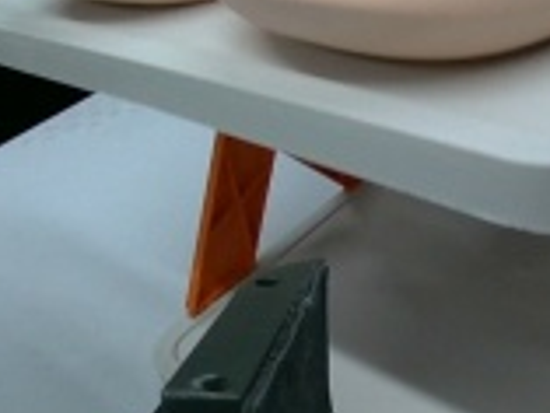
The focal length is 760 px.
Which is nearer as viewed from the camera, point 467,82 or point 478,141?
point 478,141

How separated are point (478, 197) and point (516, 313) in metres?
0.210

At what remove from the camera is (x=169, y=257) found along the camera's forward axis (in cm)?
43.6

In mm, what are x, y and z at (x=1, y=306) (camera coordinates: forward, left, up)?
(446, 143, -55)

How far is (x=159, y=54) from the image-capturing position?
0.606ft

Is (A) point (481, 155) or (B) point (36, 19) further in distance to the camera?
(B) point (36, 19)

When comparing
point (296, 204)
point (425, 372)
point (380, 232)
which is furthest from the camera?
point (296, 204)

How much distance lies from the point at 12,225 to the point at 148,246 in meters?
0.110

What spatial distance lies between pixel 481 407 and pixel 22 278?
0.285 m

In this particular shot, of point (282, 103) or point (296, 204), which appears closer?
point (282, 103)

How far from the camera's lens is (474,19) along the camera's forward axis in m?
0.131

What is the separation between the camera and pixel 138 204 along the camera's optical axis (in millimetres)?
491

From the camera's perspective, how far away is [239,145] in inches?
14.02

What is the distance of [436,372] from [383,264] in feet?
0.247

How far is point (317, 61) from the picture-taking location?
0.530 feet

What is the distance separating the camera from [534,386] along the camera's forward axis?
0.903ft

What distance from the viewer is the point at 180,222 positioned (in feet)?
1.512

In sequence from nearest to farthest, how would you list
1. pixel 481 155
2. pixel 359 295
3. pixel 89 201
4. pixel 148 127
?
1. pixel 481 155
2. pixel 359 295
3. pixel 89 201
4. pixel 148 127

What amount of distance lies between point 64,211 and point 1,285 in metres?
0.066

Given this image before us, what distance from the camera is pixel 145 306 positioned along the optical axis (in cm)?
40.7

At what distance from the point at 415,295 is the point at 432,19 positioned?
0.222 meters

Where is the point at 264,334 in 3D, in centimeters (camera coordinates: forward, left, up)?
(7.0, 0.1, -1.2)

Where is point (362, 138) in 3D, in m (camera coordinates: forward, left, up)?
(0.133, -0.016, 0.012)
